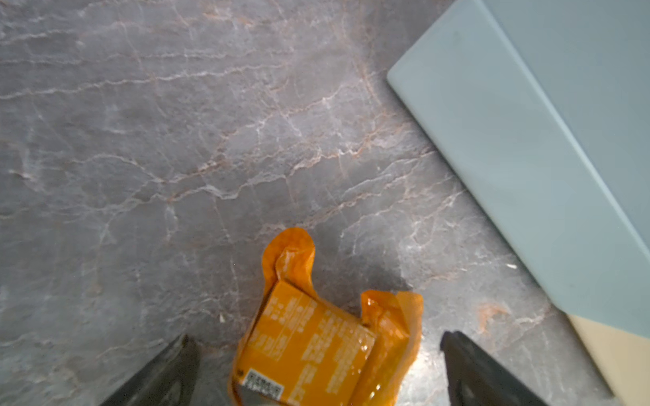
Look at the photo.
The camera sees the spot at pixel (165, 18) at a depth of 9.7 centimeters.
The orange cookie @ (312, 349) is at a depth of 9.2 centimeters.
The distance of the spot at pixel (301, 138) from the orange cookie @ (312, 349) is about 7.4 centimeters.
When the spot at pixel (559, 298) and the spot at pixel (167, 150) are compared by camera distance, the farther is the spot at pixel (559, 298).
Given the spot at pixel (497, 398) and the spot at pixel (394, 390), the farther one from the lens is the spot at pixel (394, 390).
